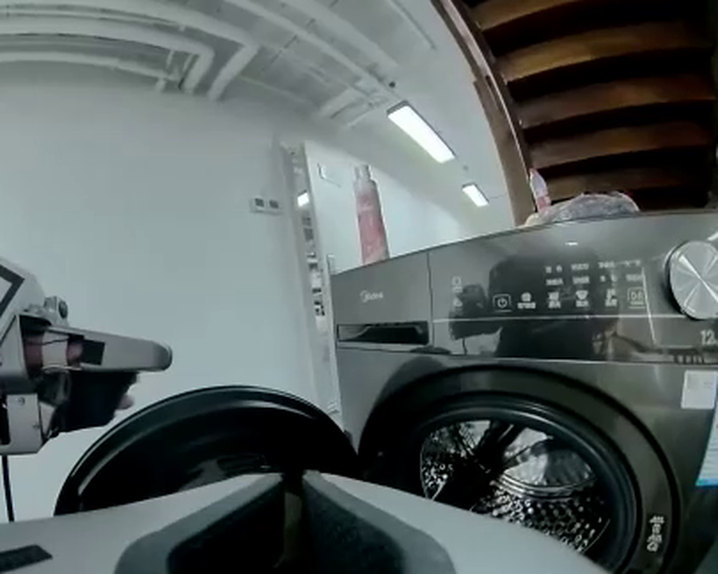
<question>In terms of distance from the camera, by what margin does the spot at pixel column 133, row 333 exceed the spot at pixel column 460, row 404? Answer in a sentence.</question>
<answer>The depth of the spot at pixel column 133, row 333 minus the depth of the spot at pixel column 460, row 404 comes out to 574 millimeters.</answer>
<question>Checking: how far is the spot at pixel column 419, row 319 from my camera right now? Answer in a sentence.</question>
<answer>In this image, the depth of the spot at pixel column 419, row 319 is roughly 357 millimeters.</answer>
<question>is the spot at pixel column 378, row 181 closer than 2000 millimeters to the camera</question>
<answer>Nope</answer>
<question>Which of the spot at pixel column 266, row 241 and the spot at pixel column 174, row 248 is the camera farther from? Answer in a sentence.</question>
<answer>Between the spot at pixel column 266, row 241 and the spot at pixel column 174, row 248, the one lying at greater depth is the spot at pixel column 266, row 241.</answer>
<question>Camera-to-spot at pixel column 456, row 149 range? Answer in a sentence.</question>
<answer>The distance from the camera to the spot at pixel column 456, row 149 comes out to 3187 millimeters.</answer>
